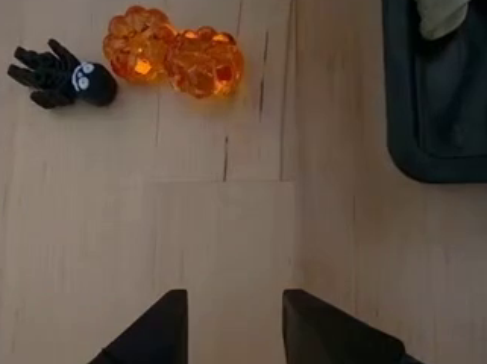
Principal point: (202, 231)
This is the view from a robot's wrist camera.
Tell me the coordinates of the orange ball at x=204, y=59 in the camera's frame of reference, where the axes are x right, y up, z forward, in cm.
(0.1, 4.9, 14.2)
Report the vector from the camera to the small orange pumpkin-shaped bead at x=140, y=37 as three numbers in cm, with axes x right, y up, z forward.
(-1.9, 5.9, 15.0)
Please state where the tiny black spider-like toy is relative to the camera as three numbers (x, y, z) in cm, using axes x right, y up, z forward.
(-4.2, 4.6, 15.2)
